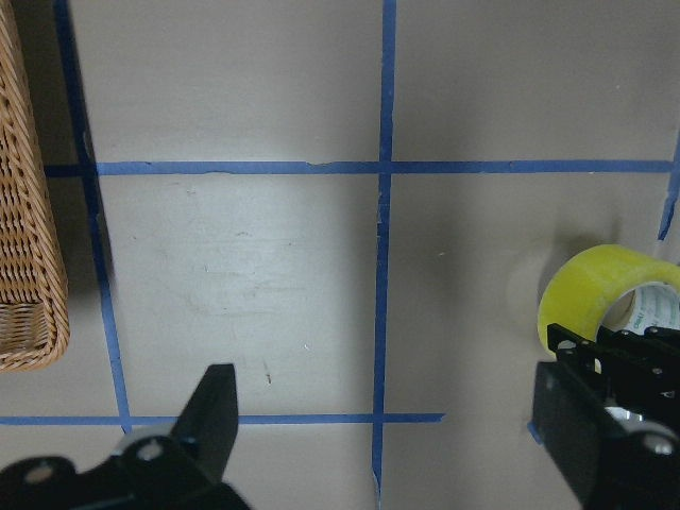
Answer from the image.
What is the Euclidean distance between the surface at (317,228) and the surface at (523,421)?

27 cm.

What is the Euclidean distance between the surface at (29,215) and the surface at (233,258)?

15 cm.

What is the Euclidean distance between the surface at (62,259) and the surface at (223,72)?

19 cm.

Relative to the camera, is the surface at (233,258) nearer than the surface at (471,443)? Return a boolean.

True

please estimate depth for the surface at (523,421)

47 cm.

Where along the depth axis is the surface at (29,215), counting from the camera?

35 cm.

